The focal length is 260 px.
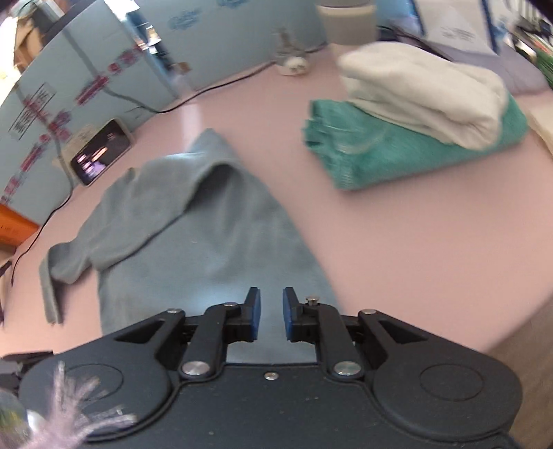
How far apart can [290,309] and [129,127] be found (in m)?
0.505

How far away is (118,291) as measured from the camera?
0.295 meters

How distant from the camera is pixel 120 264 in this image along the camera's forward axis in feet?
1.018

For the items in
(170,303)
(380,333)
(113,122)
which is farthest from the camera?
(113,122)

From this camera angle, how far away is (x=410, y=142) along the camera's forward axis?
21.6 cm

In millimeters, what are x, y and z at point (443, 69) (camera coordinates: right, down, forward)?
(167, -158, 167)

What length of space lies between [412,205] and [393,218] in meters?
0.025

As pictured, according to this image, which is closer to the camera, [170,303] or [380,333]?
[380,333]

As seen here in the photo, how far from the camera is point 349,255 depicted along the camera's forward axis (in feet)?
0.755

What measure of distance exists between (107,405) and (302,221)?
236 millimetres

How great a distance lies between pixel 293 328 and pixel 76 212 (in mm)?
532

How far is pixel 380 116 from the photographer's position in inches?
9.23

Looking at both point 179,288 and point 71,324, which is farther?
point 71,324

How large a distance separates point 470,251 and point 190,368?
0.251 metres

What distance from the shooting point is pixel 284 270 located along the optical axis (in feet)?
0.792

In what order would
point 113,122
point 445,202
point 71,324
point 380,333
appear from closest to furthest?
point 380,333
point 445,202
point 71,324
point 113,122

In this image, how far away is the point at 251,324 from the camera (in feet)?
0.296

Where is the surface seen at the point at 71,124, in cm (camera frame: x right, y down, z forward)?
(-38.6, -21.0, 34.9)

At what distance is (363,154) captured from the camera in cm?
21.8

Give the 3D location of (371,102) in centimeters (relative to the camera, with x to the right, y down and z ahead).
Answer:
(10.6, -14.0, 23.3)

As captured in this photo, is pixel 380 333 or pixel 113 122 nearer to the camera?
pixel 380 333

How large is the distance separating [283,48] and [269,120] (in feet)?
0.450

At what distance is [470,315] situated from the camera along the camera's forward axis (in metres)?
0.171
